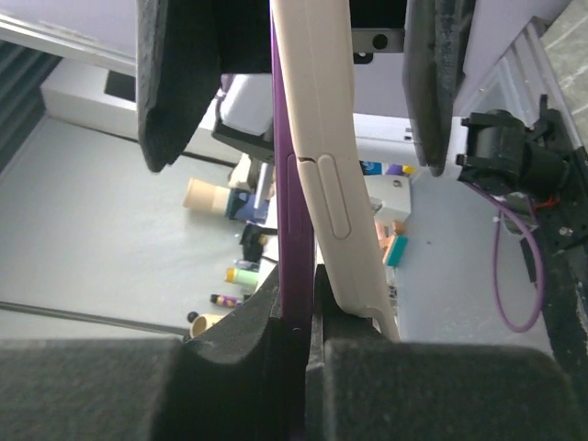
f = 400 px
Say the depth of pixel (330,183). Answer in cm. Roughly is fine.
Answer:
8 cm
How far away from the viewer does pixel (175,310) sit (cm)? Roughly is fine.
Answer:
277 cm
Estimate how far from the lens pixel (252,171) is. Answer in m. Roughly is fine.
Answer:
3.32 m
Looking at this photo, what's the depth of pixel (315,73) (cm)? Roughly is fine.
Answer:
7 cm
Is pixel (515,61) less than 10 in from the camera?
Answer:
no
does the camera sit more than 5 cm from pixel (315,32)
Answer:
yes
